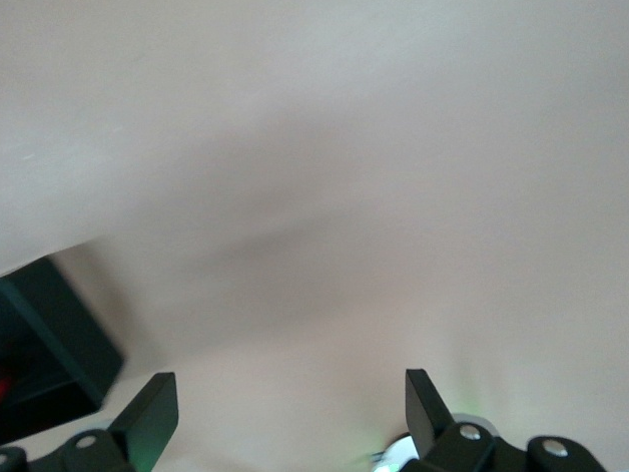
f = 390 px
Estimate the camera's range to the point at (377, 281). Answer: That's 24.3 inches.
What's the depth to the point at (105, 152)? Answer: The point at (105, 152) sits about 21.9 inches away.
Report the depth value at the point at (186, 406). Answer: The depth is 28.6 inches.
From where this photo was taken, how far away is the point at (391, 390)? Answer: Maybe 27.4 inches.
